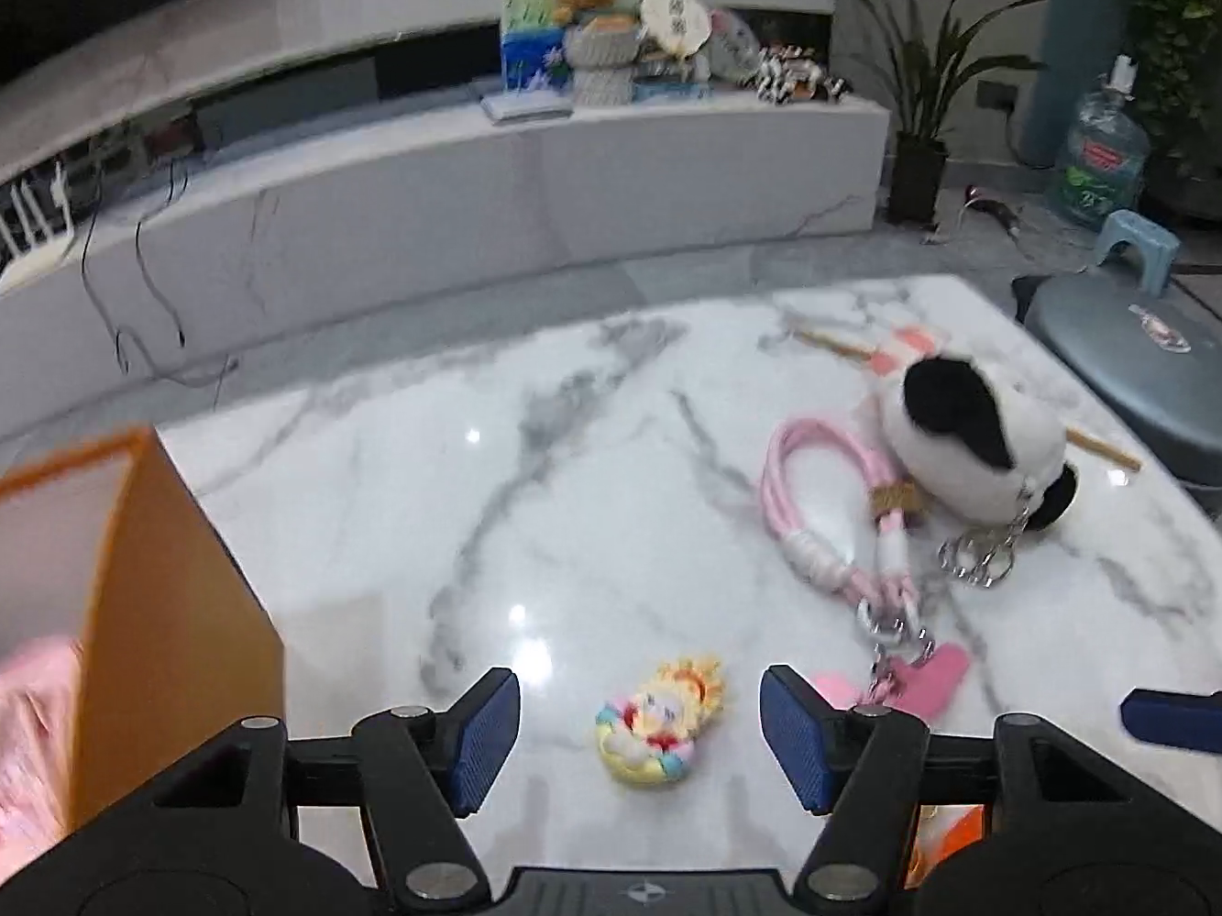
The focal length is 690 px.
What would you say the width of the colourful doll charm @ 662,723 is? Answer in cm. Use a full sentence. To fit around the colourful doll charm @ 662,723, the fingers should spread 2.9 centimetres.
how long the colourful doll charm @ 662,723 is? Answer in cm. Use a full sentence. The real-world length of the colourful doll charm @ 662,723 comes to approximately 4.8 centimetres.
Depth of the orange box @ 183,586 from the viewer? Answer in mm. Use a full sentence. From the viewpoint of this photo, the orange box @ 183,586 is 169 millimetres away.
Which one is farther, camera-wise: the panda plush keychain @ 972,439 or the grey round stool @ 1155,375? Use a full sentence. As for the panda plush keychain @ 972,439 and the grey round stool @ 1155,375, the farther away is the grey round stool.
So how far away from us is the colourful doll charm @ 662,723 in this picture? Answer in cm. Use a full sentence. The range from the camera to the colourful doll charm @ 662,723 is 21.3 centimetres.
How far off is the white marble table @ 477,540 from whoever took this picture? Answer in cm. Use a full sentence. The camera sees the white marble table @ 477,540 at a depth of 28.7 centimetres.
